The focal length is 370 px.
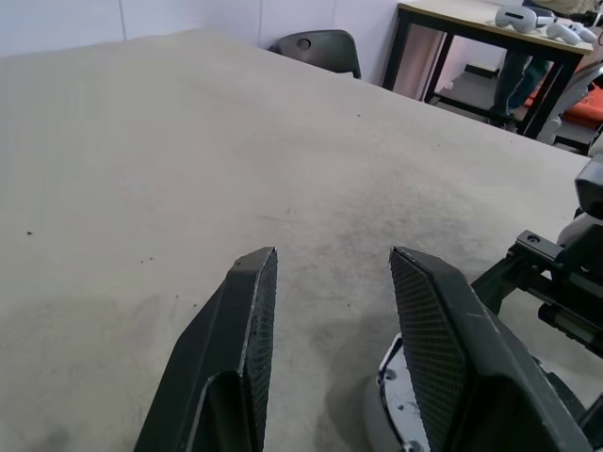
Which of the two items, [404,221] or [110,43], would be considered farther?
[110,43]

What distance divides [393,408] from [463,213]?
24.4cm

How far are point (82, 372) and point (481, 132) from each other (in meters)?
0.578

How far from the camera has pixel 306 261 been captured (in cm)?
27.4

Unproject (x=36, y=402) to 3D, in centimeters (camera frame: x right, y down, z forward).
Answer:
(-12.6, 8.0, 17.2)

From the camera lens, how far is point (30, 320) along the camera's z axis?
0.665 ft

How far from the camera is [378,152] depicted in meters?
0.437

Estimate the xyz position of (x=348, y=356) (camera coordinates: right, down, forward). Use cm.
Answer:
(2.6, 7.3, 21.7)

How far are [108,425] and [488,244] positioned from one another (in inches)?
12.19

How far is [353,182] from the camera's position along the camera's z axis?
37.3cm

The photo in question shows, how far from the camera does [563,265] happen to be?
0.191m

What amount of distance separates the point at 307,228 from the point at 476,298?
233 mm

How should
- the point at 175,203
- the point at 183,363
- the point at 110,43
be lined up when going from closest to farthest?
the point at 183,363, the point at 175,203, the point at 110,43

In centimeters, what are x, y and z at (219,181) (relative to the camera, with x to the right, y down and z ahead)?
(-7.6, -4.6, 33.5)

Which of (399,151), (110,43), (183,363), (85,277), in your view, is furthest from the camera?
(110,43)

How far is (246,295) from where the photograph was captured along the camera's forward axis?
0.075 metres

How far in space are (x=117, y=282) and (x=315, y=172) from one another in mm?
213

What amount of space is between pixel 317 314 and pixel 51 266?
0.566ft

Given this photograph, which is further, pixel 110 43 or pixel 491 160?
pixel 110 43

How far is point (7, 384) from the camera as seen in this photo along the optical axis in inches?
6.92

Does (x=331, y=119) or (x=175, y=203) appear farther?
(x=331, y=119)

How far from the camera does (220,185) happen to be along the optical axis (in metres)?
0.330

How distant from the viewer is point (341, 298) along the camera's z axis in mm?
251
